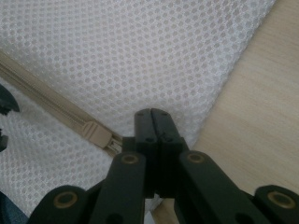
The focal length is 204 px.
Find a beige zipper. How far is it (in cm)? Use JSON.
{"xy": [28, 93], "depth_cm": 13.0}
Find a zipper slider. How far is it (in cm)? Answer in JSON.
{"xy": [98, 135], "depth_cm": 11.5}
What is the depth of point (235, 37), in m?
0.101
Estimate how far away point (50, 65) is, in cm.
12.6
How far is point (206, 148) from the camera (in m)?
0.106
